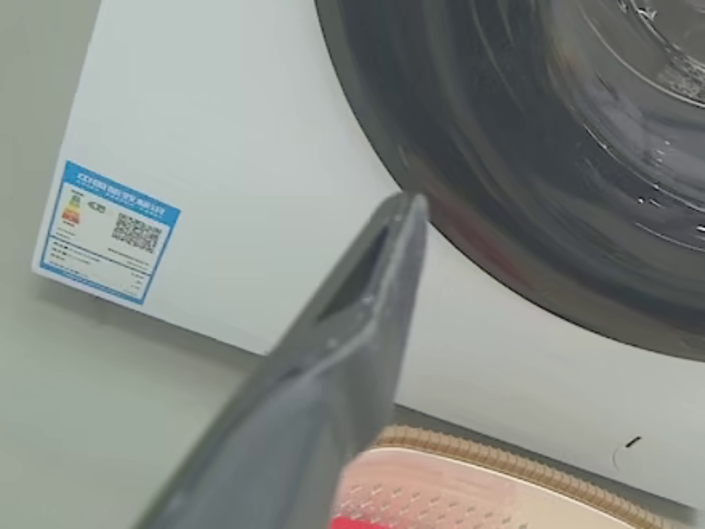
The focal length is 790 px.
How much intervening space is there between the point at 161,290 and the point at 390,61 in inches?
10.33

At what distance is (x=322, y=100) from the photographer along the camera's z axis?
1.426 ft

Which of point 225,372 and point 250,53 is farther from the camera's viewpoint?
point 225,372

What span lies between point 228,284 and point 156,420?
114mm

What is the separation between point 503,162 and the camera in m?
0.409

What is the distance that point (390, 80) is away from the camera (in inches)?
15.27

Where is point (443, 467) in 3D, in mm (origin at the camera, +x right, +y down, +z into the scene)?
(54, 121, 481)

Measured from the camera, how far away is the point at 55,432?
0.573m

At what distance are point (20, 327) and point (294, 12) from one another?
0.325 metres

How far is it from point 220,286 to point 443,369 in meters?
0.158

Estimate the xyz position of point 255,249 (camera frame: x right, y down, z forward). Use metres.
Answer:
(-0.057, -0.011, 0.525)

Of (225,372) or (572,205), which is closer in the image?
(572,205)

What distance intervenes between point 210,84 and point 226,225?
99 mm

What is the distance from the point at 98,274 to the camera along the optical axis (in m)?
0.575

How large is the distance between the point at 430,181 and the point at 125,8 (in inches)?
6.95

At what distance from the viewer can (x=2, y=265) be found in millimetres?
629

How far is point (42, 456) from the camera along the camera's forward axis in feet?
1.841

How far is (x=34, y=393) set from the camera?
585mm

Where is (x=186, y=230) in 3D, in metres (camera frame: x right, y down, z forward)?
(-0.098, -0.023, 0.527)

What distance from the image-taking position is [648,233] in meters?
0.426

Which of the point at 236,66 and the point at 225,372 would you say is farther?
the point at 225,372
